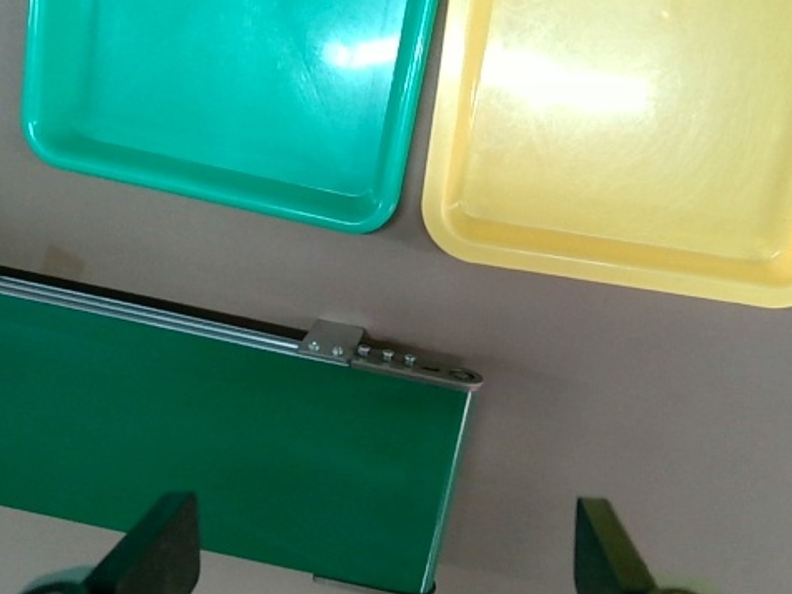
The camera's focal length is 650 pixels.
Which direction and how far sideways to align the fingertips with the green tray @ [228, 27] in millimetres? A rough figure will do. Say it as you would aloud. Answer: Left by one hundred twenty-one millimetres
How far is the green tray @ [228, 27] in front of your fingers, counting only the gripper's forward direction in millimetres? A rough figure will do. Say it as you would aloud. Answer: Two hundred eighty millimetres
To line the tool tip up with the green tray @ [228, 27], do you move up or down in the image? Answer: Up
